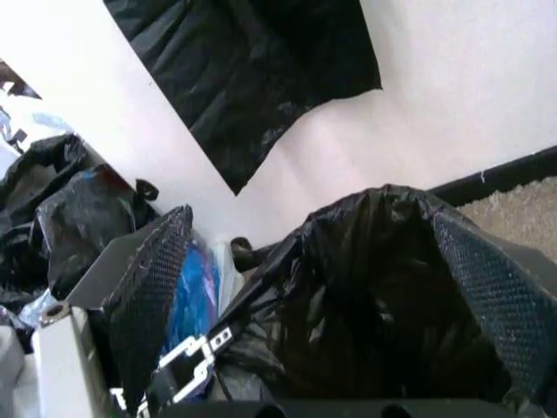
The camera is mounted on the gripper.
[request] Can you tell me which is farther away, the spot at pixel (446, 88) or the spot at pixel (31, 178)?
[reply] The spot at pixel (31, 178)
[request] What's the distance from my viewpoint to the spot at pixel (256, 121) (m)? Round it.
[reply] Around 0.49 m
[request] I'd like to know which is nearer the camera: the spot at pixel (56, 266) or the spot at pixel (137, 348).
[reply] The spot at pixel (137, 348)
